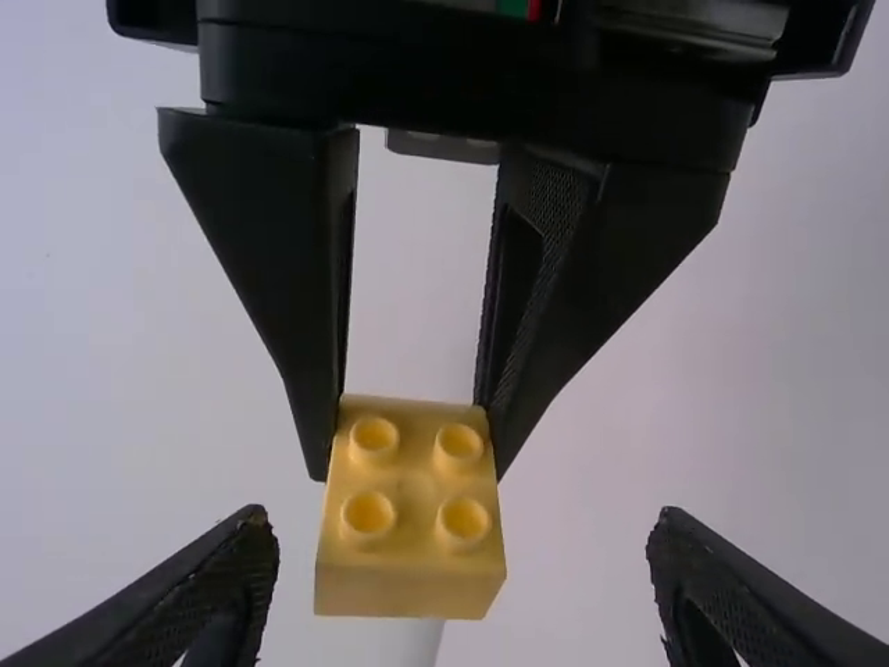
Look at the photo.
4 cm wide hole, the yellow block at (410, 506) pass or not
Yes
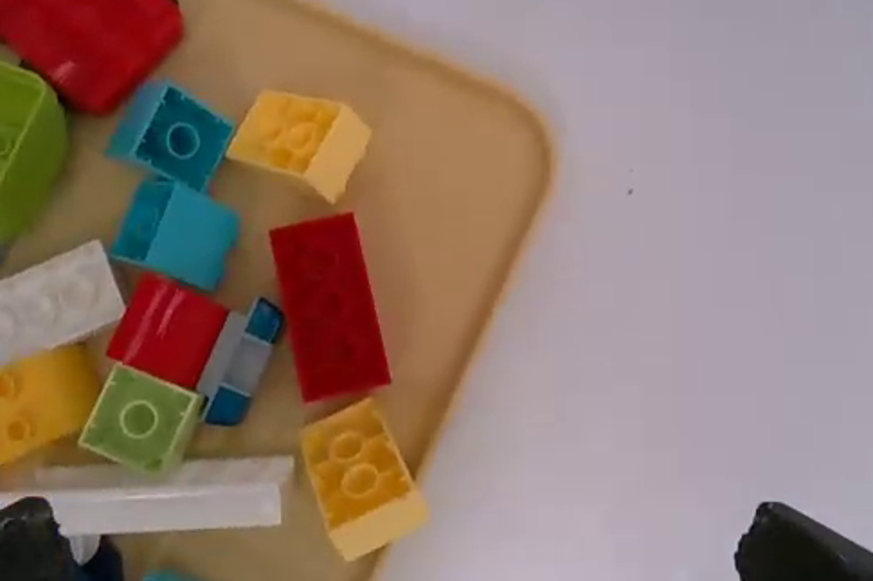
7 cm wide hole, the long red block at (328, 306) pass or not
Yes
